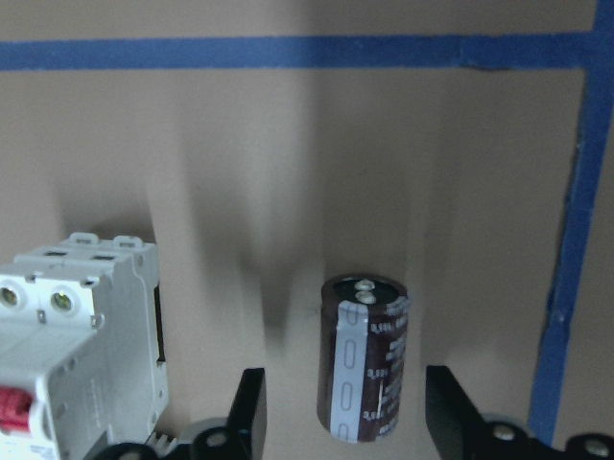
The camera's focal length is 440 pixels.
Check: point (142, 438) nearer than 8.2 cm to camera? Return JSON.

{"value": false}

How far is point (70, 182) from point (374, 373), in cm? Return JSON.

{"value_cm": 13.3}

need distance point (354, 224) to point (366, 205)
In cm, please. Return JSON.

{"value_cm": 0.8}

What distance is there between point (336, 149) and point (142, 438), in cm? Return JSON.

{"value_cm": 13.3}

